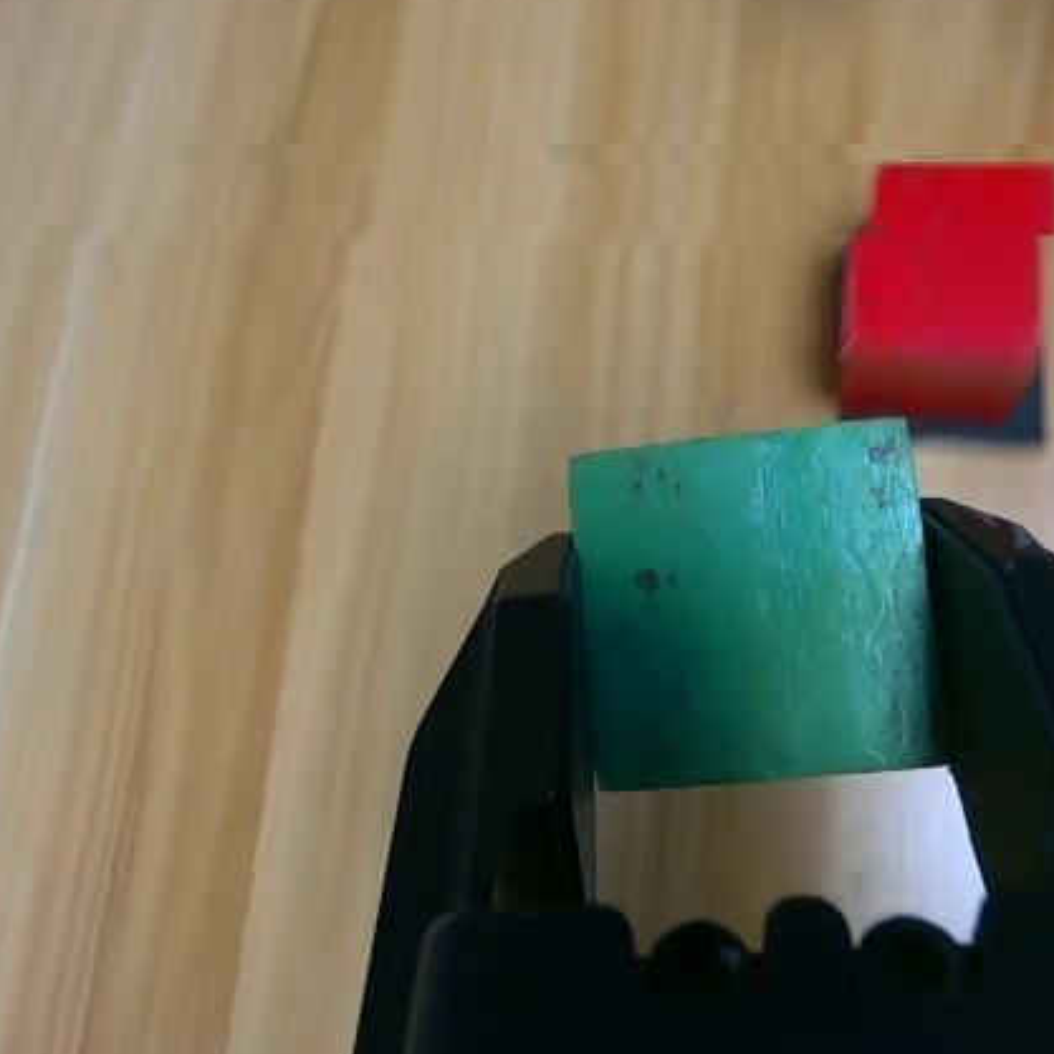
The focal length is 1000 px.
Would a hand coming straight in from the left edge of the frame pass the red block seen at (941, 274)'s horizontal position before reaching the green block seen at (751, 564)'s?
A) no B) yes
-> A)
To list the red block seen at (941, 274) after the green block seen at (751, 564) when naming things across the image from one edge to the other, which edge, left or right, do you begin at?
A) right B) left
-> B)
